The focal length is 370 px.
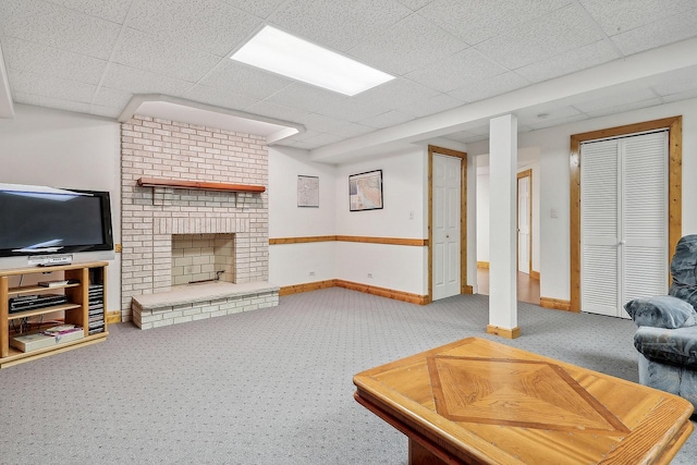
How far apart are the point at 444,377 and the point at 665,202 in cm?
372

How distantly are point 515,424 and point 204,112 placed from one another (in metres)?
4.19

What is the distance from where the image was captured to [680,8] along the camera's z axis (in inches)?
81.7

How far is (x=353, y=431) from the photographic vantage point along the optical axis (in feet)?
6.49

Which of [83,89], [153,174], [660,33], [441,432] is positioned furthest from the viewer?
[153,174]

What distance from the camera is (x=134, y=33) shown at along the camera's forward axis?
2316mm

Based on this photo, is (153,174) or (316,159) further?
(316,159)

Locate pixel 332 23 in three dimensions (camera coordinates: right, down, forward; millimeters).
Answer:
(-95, -1261, 2223)

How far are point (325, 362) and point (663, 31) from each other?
3.22m

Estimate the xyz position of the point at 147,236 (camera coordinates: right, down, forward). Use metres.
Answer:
(-2.35, 0.05, 4.32)

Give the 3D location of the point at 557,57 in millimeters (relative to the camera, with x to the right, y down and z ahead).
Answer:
(1513, -1272, 2674)

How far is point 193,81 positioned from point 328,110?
137 cm

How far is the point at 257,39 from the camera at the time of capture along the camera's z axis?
8.29ft

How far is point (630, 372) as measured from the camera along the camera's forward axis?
2676mm

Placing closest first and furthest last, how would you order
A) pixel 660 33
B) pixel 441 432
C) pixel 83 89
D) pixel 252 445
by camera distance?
pixel 441 432
pixel 252 445
pixel 660 33
pixel 83 89

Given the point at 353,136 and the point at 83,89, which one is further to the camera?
the point at 353,136

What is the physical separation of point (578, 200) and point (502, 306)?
1.87 m

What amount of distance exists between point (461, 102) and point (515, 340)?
2341 millimetres

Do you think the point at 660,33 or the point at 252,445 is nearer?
the point at 252,445

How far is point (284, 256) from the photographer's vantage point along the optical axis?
567cm

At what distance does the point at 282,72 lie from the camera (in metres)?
3.01

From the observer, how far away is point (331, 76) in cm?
321

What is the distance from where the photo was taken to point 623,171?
13.4 ft
